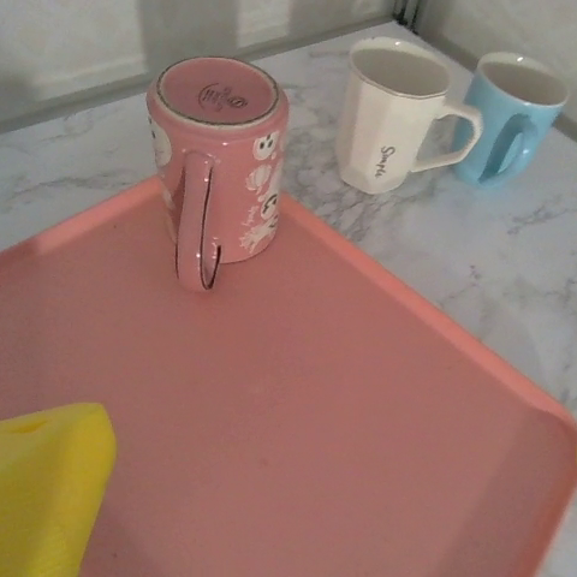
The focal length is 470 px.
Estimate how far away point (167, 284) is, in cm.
33.6
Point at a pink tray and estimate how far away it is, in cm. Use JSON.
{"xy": [313, 423], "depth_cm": 29.7}
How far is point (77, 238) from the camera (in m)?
0.344
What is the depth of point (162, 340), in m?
0.311
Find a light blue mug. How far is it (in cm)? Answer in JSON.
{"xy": [507, 138], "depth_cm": 40.4}
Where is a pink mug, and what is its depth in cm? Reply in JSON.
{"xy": [216, 108], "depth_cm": 27.9}
